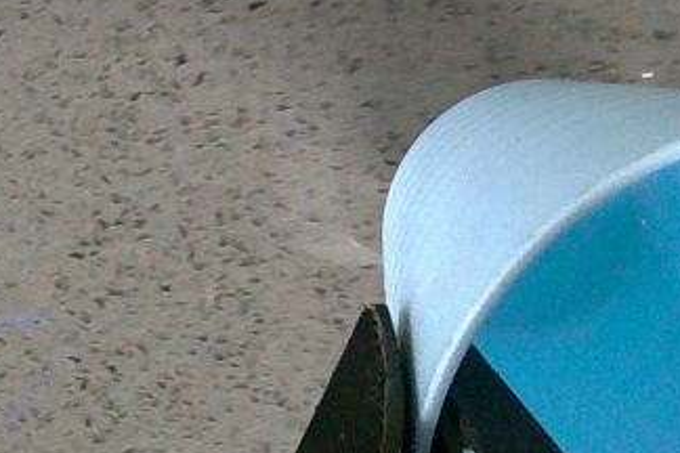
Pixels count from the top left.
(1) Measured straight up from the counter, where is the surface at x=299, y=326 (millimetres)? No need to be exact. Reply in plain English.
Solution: Relative to the counter, the height of the surface at x=299, y=326 is 0 mm.
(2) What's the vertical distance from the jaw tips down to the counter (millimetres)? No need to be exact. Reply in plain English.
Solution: The tool tip's height over the counter is 99 mm.
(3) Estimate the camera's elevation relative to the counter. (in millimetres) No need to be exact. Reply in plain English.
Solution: The lens's height over the counter is 196 mm.
